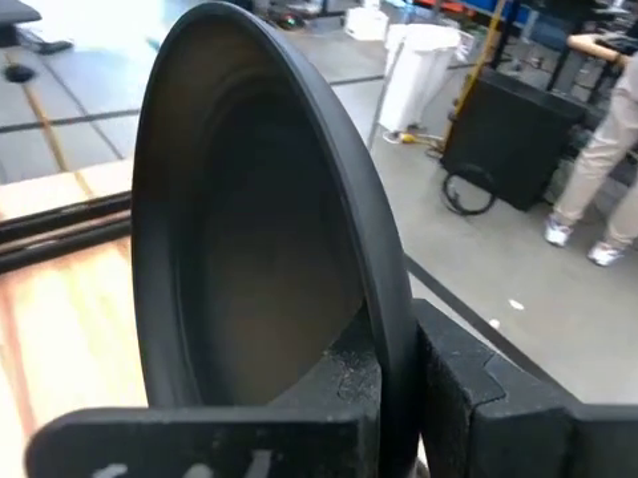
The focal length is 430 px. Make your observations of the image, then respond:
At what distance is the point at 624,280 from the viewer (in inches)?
81.32

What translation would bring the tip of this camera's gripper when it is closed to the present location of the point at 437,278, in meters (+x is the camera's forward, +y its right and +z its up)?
(1.806, 0.519, -0.158)

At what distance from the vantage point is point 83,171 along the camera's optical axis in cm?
69.8

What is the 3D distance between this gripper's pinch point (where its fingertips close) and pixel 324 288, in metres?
0.04

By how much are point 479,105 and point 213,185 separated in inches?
93.23

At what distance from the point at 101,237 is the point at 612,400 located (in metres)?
1.78

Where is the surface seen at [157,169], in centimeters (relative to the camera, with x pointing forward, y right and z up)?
(21.2, -7.6, 3.3)

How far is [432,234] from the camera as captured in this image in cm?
215.5

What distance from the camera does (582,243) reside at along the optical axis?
225.5 cm

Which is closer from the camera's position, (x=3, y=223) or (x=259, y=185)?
(x=259, y=185)

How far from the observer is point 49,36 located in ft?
10.95

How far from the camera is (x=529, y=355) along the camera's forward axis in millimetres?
1639

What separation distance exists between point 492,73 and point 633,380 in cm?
165.3

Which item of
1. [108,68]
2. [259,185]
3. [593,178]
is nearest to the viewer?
[259,185]

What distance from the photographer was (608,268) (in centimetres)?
212.2

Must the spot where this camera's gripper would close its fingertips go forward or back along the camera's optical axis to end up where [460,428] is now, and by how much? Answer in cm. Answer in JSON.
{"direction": "back", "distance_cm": 4.1}

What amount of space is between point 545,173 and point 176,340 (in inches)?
96.10

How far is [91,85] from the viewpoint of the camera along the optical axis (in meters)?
2.93

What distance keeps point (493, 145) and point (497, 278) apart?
0.81 metres

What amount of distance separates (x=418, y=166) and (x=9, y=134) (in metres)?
2.25

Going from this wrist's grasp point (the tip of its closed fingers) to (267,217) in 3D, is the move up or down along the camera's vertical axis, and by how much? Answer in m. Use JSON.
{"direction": "up", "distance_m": 0.027}

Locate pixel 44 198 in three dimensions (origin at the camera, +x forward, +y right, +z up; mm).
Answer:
(637, -382, 57)

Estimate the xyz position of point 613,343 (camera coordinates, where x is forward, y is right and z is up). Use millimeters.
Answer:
(1742, 1271, -451)

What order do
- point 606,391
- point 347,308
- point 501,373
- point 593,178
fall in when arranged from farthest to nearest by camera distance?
point 593,178
point 606,391
point 347,308
point 501,373

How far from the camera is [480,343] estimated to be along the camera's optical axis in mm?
77

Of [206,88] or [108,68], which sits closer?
[206,88]
